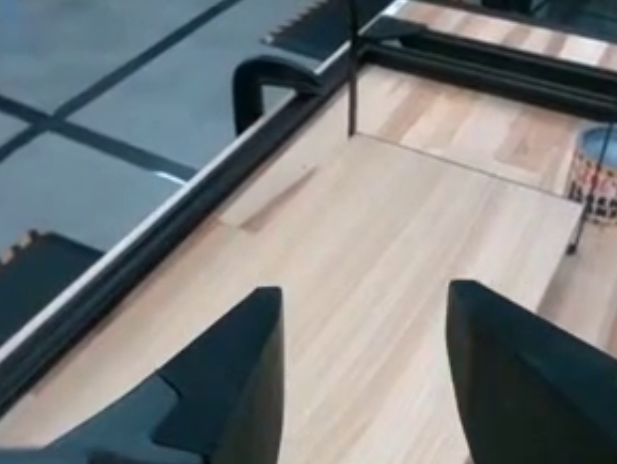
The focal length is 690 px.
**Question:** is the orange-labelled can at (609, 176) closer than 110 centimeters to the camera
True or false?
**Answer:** True.

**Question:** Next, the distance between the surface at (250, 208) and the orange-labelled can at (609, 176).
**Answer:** Approx. 29.4 centimeters.

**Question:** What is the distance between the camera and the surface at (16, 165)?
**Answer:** Approx. 204.5 centimeters.

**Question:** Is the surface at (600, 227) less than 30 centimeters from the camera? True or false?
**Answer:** False.

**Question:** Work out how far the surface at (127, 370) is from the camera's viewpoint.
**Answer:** Approx. 47.2 centimeters.

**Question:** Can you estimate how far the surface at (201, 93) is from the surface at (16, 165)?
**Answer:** Approx. 64.5 centimeters.

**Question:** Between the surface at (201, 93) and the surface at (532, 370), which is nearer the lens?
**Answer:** The surface at (532, 370).

